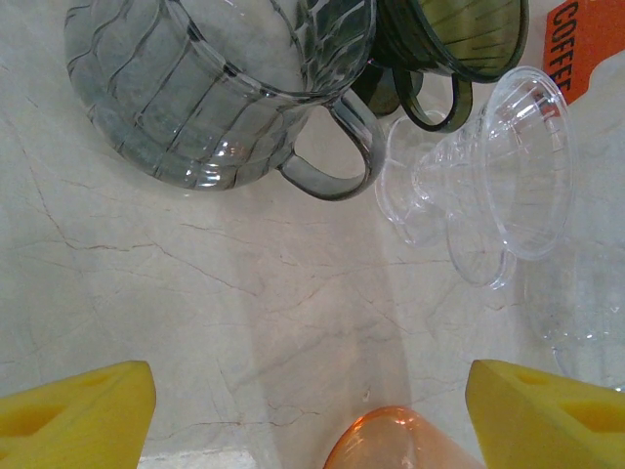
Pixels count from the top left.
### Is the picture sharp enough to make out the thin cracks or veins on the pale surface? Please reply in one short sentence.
Yes, the thin reddish lines on the surface are clear enough to see.

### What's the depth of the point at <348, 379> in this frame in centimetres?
24.1 centimeters

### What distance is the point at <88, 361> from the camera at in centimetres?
16.5 centimeters

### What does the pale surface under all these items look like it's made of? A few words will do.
Marble or marble-look stone

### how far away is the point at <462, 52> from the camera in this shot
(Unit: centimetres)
22.4 centimeters

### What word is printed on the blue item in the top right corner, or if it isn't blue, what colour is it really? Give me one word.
Orange

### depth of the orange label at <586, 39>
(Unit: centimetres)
34.2 centimeters

